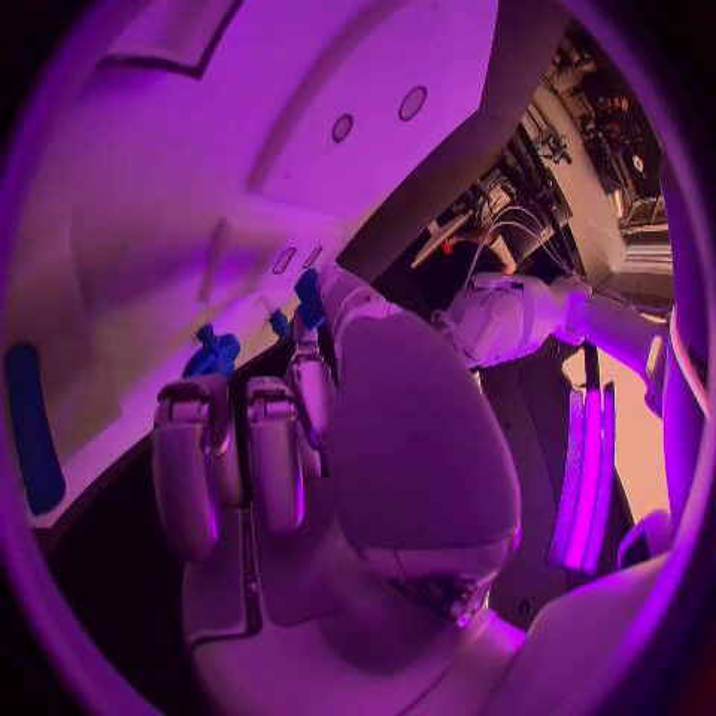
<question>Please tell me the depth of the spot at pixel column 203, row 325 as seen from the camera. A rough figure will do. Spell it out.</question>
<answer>Twelve centimetres</answer>
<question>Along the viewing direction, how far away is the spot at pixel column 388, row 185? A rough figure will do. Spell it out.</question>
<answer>Sixteen centimetres</answer>
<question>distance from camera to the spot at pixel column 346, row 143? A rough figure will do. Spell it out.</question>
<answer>Eight centimetres</answer>
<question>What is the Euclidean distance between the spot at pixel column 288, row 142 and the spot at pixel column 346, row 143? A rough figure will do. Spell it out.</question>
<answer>Four centimetres</answer>
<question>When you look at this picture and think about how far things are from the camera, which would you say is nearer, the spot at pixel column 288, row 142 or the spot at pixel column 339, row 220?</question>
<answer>The spot at pixel column 288, row 142</answer>
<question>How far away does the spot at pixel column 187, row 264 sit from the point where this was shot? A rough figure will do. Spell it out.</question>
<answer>Seven centimetres</answer>
